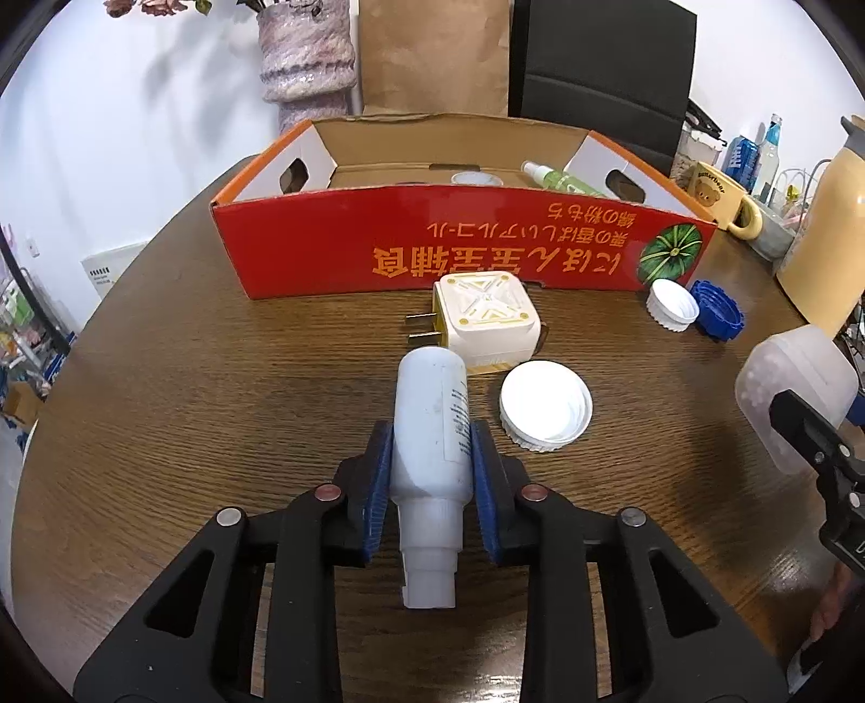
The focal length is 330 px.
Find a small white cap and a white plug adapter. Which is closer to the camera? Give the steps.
Small white cap: pixel (672, 304), depth ≈ 17.9 cm
White plug adapter: pixel (486, 319), depth ≈ 13.7 cm
Compare the depths: 13.7 < 17.9
Closer: white plug adapter
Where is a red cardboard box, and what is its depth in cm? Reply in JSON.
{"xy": [432, 249], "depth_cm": 17.2}
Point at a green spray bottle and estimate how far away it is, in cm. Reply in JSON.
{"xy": [562, 181], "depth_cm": 26.9}
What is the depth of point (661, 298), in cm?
18.1
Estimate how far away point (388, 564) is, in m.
0.101
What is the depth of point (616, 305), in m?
0.196
